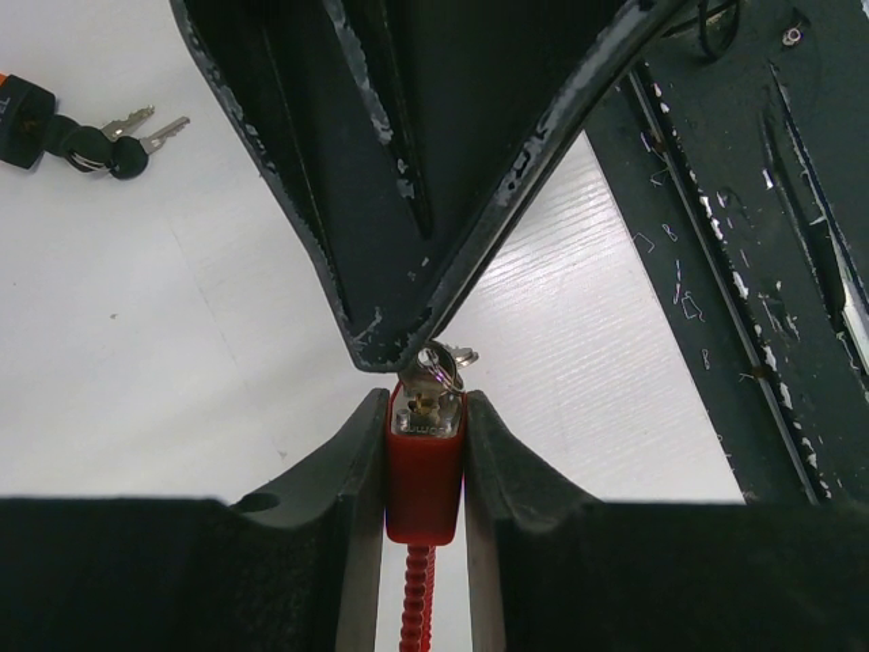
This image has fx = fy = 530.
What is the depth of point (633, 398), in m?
0.307
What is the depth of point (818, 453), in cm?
30.5
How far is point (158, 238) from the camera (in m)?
0.307
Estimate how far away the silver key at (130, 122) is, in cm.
28.9
